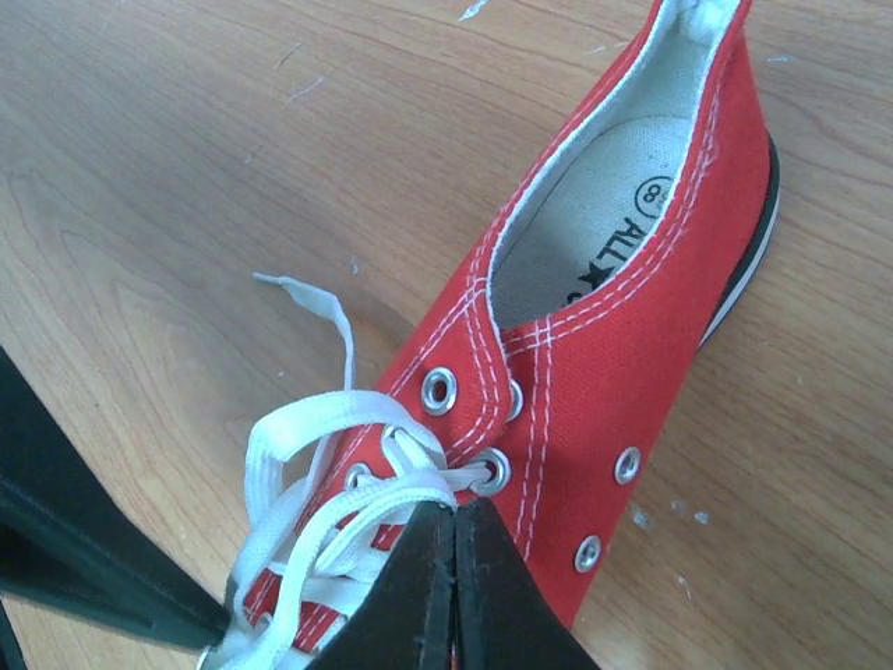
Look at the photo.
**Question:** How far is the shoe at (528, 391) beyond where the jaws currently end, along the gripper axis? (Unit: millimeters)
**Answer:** roughly 22 millimeters

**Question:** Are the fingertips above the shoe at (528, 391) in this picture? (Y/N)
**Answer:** N

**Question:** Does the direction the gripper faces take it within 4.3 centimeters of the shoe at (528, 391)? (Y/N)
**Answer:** Y

